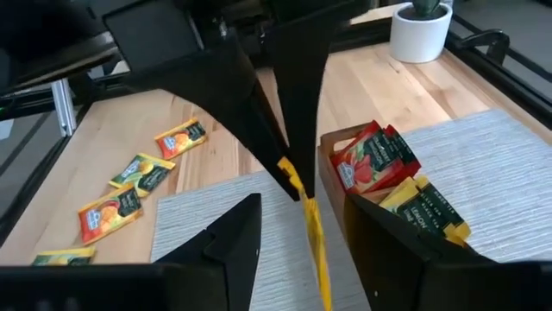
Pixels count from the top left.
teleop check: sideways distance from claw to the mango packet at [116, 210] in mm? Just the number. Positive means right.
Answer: -229
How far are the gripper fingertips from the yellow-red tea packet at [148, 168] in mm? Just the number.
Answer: 367
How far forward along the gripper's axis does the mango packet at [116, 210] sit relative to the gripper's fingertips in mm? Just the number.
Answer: 223
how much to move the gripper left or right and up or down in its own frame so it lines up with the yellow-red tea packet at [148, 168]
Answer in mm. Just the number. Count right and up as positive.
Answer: [-207, -107]
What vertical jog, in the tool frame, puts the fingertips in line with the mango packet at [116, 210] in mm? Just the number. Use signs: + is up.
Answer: -141
